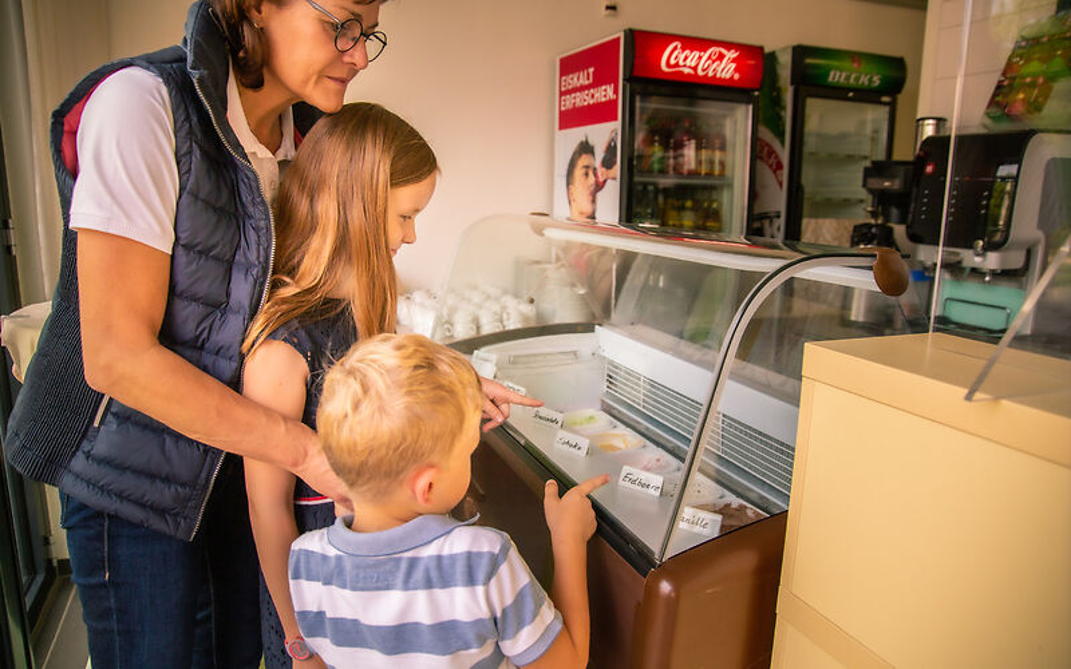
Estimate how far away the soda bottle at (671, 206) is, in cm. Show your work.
Edges: (672, 191), (669, 227)
Actual size: about 25.1 cm
Size in pixels = sqrt((672 - 669)^2 + (227 - 191)^2) = 36 px
Focal length: about 650 px
Distance from the camera = focal length * actual size / size in pixels = 650 * 25.1 / 36 = 453.2 cm
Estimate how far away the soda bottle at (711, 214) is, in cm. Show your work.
Edges: (713, 197), (713, 232)
Actual size: about 25.7 cm
Size in pixels = 232 - 197 = 35 px
Distance from the camera = focal length * actual size / size in pixels = 650 * 25.7 / 35 = 477.3 cm
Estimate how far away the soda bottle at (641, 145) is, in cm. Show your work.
Edges: (644, 124), (641, 173)
Actual size: about 32.4 cm
Size in pixels = sqrt((644 - 641)^2 + (173 - 124)^2) = 49 px
Distance from the camera = focal length * actual size / size in pixels = 650 * 32.4 / 49 = 429.8 cm
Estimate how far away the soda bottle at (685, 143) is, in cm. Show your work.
Edges: (685, 117), (684, 175)
Actual size: about 39.5 cm
Size in pixels = sqrt((685 - 684)^2 + (175 - 117)^2) = 58 px
Distance from the camera = focal length * actual size / size in pixels = 650 * 39.5 / 58 = 442.7 cm
